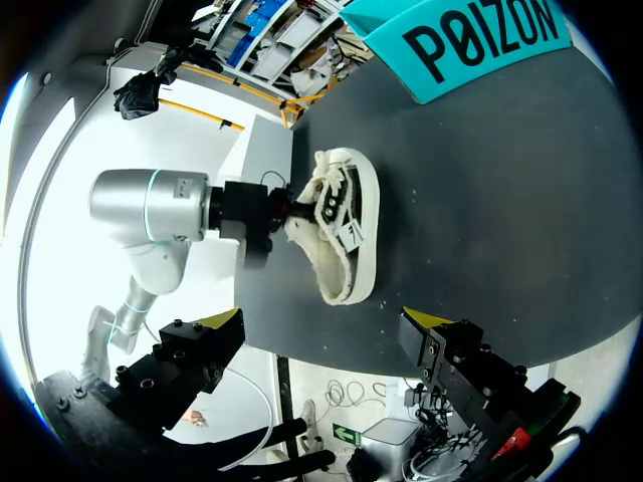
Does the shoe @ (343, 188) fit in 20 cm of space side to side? Yes.
